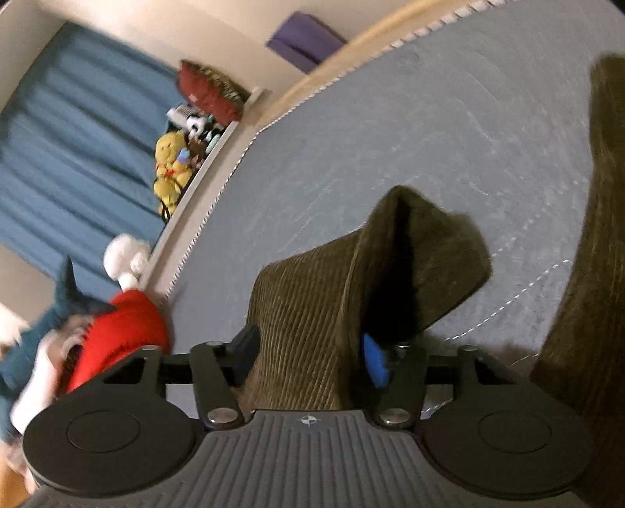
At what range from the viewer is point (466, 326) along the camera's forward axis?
0.123 m

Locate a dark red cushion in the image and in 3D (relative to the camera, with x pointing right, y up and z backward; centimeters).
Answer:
(210, 93), at (-43.0, 73.1, -106.1)

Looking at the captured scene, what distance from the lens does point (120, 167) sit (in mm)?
1523

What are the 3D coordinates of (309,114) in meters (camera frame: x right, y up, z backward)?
(-0.003, 0.360, -0.644)

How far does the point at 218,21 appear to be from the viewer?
0.975 metres

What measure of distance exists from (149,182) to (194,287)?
1.176 meters

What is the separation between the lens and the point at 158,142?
49.10 inches

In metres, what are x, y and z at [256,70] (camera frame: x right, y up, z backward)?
(-0.248, 0.895, -1.129)

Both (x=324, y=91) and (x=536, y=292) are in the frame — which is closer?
(x=536, y=292)

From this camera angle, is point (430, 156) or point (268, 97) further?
point (268, 97)

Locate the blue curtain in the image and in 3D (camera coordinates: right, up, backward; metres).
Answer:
(70, 156), at (-1.565, 0.698, -1.336)

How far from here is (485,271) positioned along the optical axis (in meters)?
0.127

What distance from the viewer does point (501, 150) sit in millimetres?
157

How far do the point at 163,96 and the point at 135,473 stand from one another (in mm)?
2096

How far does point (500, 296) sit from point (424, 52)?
0.366m

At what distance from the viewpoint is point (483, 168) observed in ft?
0.550

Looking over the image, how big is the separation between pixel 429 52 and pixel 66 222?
2097 mm

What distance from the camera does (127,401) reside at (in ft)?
0.181

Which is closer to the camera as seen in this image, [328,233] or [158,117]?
[328,233]
